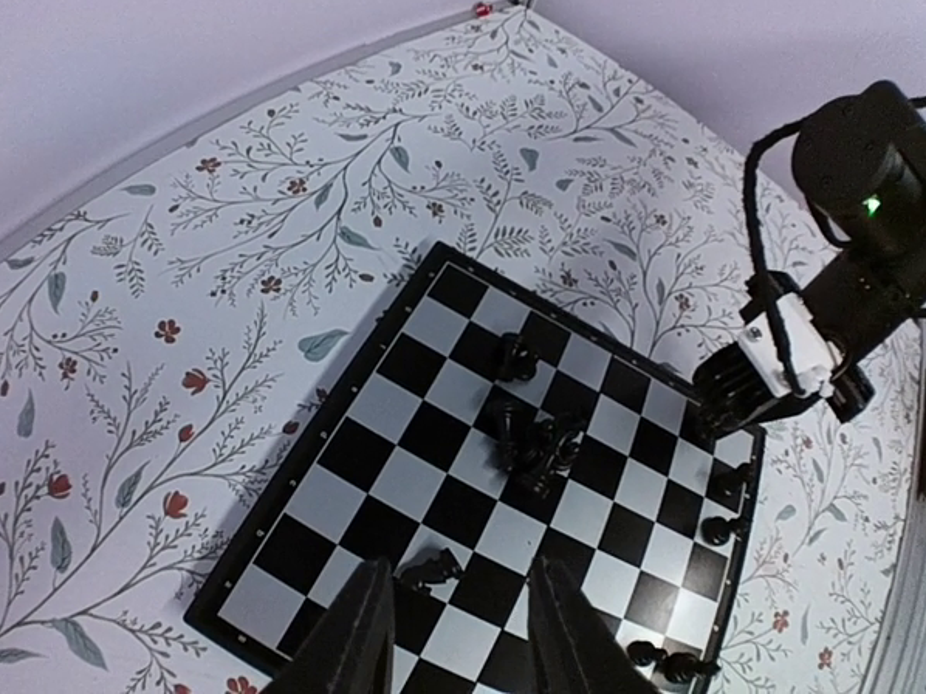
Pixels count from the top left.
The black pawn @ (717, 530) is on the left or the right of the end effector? right
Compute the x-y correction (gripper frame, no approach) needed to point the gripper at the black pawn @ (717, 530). 6.3 in right, then 6.2 in down
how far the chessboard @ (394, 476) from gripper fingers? 7.2 in
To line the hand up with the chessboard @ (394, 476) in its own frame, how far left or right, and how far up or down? 1.4 in left, then 4.2 in down
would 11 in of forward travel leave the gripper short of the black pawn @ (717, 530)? no
